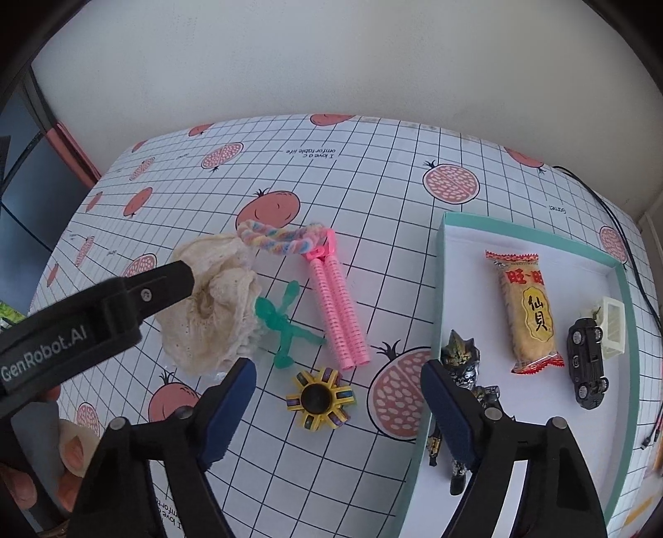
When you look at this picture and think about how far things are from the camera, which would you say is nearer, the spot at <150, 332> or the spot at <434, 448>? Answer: spot at <434, 448>
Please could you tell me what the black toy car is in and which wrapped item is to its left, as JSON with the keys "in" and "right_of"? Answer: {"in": "tray", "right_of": "snack packet"}
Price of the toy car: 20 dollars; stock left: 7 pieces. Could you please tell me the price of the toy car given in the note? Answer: The toy car's price is 20 dollars.
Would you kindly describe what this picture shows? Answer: A gripper reaches over a table with a fruit-patterned grid cloth, where small toys, a cream-coloured knitted item and a tray holding a snack packet, a toy car and a figure are laid out.
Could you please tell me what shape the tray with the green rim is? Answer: Rectangular with rounded corners
